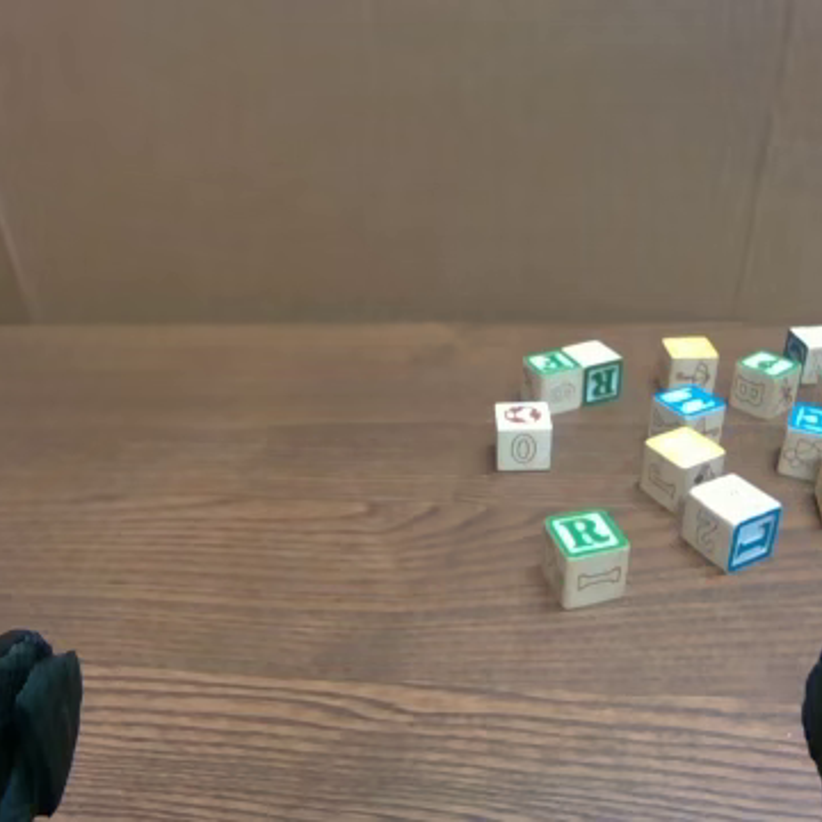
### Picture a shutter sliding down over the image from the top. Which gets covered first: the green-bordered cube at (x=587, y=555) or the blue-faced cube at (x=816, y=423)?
The blue-faced cube

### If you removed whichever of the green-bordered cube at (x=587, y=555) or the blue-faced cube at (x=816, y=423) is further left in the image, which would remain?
The blue-faced cube

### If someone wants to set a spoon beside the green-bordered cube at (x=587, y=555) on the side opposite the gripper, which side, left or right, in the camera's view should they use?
Right

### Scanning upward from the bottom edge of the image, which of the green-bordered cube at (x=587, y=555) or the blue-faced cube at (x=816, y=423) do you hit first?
The green-bordered cube

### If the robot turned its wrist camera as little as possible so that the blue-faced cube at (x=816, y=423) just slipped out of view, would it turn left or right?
Left

